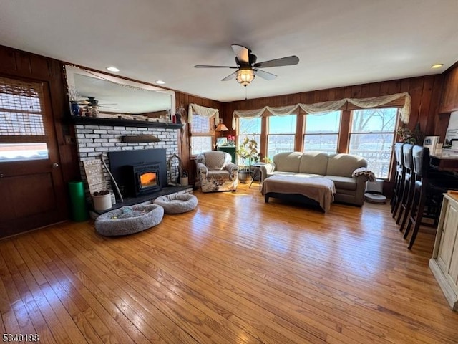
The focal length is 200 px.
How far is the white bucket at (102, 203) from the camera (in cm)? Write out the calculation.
Opposite edges: (93, 202), (111, 202)
True span ≈ 30.4 cm
Span in the image = 111 - 93 = 18 px
Distance = focal length · true span / span in the image = 200 · 30.4 / 18 = 337.8 cm
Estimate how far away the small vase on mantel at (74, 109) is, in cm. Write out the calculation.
Opposite edges: (74, 101), (75, 115)
True span ≈ 23.0 cm
Span in the image = √((75 - 74)² + (115 - 101)²) = 14 px
Distance = focal length · true span / span in the image = 200 · 23.0 / 14 = 328.6 cm
